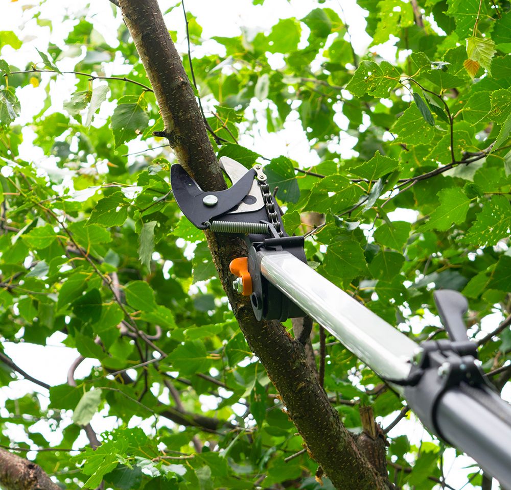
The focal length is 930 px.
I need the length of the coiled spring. It comes to about 65mm.
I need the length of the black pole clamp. It comes to about 92mm.
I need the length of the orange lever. It comes to about 39mm.
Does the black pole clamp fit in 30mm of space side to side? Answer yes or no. no
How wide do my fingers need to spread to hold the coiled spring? Roughly 10mm.
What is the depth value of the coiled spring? 943mm.
